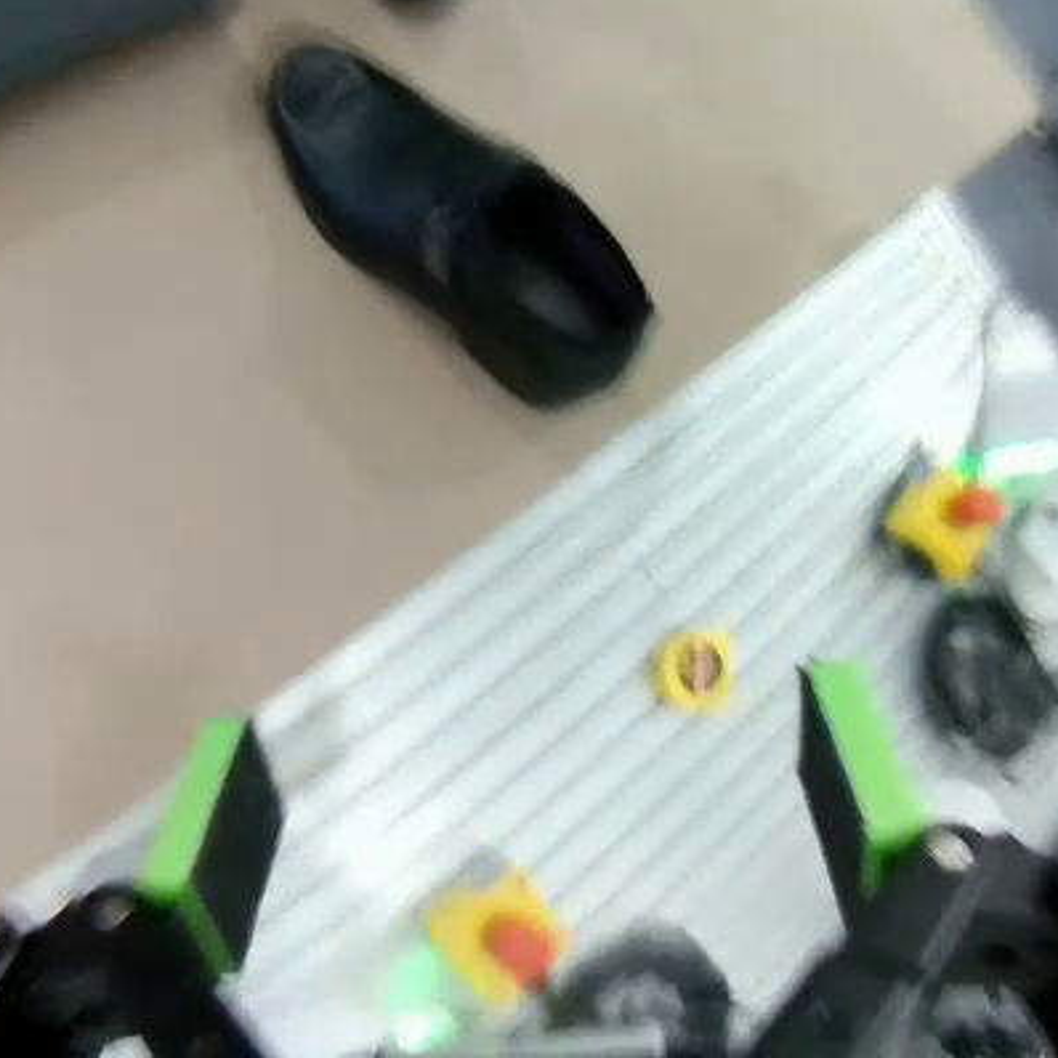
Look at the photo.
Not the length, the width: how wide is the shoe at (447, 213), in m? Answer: 0.095 meters.
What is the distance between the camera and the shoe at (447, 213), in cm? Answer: 48.1 centimeters.
